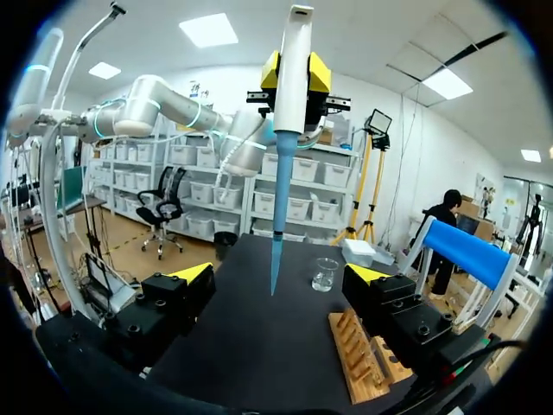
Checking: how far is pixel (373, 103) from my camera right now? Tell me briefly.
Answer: About 7.1 ft.
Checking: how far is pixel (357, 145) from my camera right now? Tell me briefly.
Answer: About 7.4 ft.
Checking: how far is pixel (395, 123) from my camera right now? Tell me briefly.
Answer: About 7.1 ft.
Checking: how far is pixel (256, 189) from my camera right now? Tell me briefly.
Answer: About 7.0 ft.
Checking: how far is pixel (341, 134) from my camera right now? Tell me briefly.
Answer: About 7.4 ft.
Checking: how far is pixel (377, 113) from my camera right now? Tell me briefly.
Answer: About 4.8 ft.
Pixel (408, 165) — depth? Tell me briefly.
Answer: Maybe 7.4 ft.
